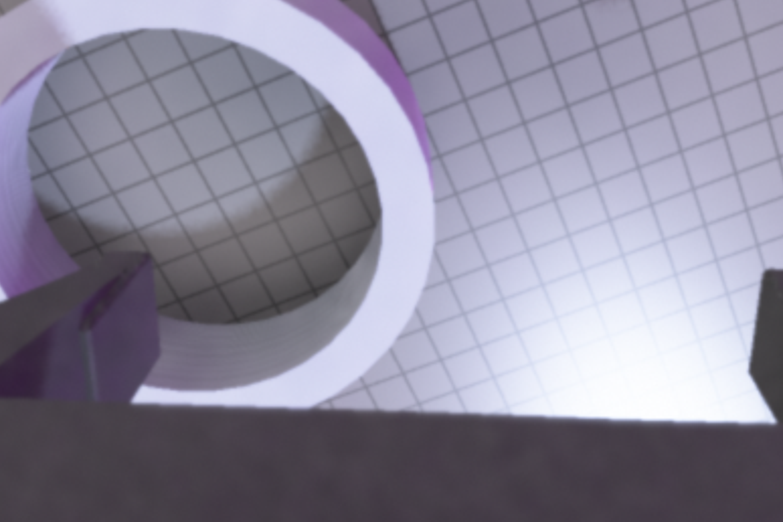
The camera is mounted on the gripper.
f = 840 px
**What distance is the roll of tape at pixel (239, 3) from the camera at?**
Approximately 14.3 centimetres

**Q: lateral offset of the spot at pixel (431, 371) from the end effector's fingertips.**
Left by 0.5 centimetres

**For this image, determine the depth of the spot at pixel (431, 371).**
Approximately 20.1 centimetres

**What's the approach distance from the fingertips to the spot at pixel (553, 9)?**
Approximately 4.5 centimetres

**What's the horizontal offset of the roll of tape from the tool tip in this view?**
Left by 3.7 centimetres

